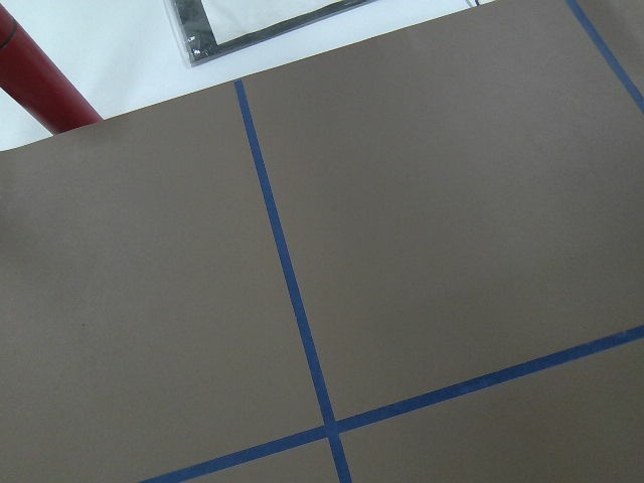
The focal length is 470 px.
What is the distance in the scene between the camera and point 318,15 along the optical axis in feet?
2.344

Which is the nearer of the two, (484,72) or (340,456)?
(340,456)

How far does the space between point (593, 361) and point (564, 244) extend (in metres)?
0.109

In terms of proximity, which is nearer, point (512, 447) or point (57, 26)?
point (512, 447)

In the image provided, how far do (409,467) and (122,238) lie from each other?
0.356 meters

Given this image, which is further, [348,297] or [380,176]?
[380,176]

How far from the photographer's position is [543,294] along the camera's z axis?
0.424m

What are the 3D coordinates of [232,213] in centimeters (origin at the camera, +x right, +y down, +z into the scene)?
(-9.4, -3.2, 48.9)

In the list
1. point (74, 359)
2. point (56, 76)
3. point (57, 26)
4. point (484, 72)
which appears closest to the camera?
point (74, 359)

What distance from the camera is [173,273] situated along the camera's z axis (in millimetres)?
472

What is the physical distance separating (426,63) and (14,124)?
586 millimetres

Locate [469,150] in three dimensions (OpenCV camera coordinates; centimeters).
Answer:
(15.2, -9.7, 48.6)

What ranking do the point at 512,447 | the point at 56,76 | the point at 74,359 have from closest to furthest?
the point at 512,447
the point at 74,359
the point at 56,76

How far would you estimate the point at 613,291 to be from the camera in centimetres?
41.9

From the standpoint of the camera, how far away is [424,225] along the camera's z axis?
0.461 metres

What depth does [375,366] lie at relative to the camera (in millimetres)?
418

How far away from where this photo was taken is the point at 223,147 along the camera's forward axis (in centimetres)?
52.0

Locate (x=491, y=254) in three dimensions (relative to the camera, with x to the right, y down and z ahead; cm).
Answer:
(16.0, 0.9, 44.3)

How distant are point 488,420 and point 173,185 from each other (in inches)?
15.20

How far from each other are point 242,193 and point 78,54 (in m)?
0.459

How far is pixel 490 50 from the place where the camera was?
52.9 centimetres

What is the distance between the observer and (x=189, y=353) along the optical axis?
1.448ft

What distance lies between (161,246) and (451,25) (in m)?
0.414
